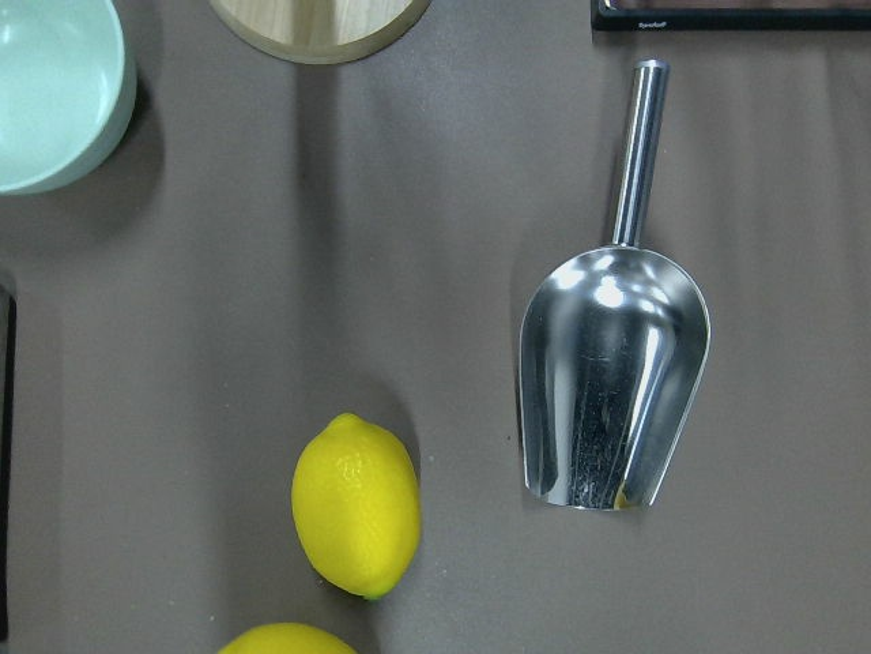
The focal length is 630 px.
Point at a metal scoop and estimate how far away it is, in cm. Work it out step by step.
Location: (615, 334)
Edges: (560, 267), (707, 316)
Apparent size = √((707 − 560)² + (316 − 267)²) = 155 px
Real size ≈ 7.9 cm
Depth = focal length × real size / apparent size = 630 × 7.9 / 155 = 32.1 cm
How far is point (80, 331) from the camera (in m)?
0.364
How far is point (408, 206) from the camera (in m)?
0.367
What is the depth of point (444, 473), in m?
0.359
